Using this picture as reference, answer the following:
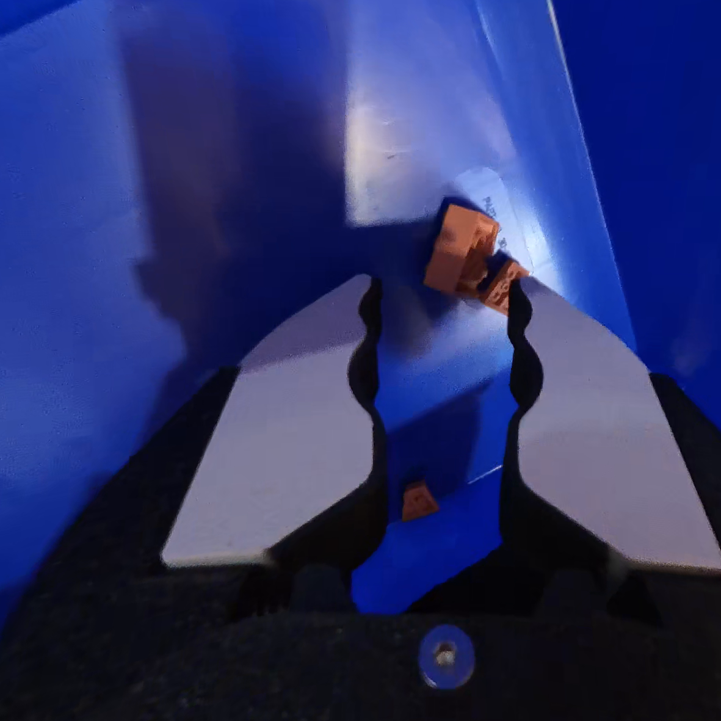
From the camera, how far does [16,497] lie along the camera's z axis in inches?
6.82

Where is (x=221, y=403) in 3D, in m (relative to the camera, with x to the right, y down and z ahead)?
(-0.022, 0.006, 0.092)

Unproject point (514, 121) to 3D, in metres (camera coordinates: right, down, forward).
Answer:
(0.043, -0.067, 0.124)

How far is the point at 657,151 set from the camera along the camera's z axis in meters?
0.102

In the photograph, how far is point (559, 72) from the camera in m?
0.118

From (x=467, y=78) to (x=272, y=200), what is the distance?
0.060 m

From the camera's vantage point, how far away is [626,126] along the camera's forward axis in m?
0.107

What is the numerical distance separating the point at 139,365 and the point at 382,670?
0.402 ft

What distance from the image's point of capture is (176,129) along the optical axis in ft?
0.395

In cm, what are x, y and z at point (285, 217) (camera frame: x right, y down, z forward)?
(-1.8, -4.0, 13.4)

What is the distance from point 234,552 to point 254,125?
0.319 ft

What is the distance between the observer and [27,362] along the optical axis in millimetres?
150

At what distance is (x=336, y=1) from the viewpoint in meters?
0.107

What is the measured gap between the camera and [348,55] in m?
0.113

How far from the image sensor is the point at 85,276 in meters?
0.138
